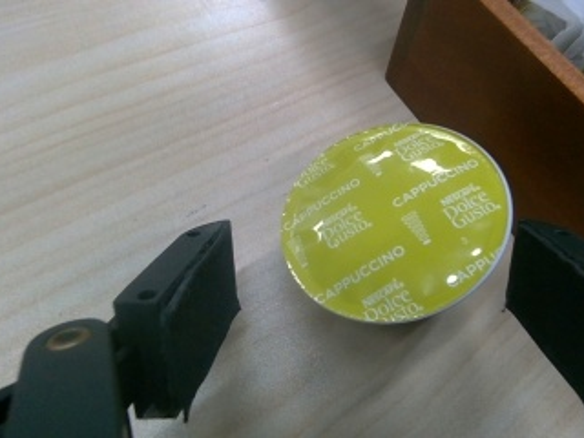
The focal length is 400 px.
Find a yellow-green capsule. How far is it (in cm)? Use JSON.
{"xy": [398, 219], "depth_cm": 8.5}
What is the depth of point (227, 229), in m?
0.090
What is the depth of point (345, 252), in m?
0.092
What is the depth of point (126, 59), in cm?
14.2
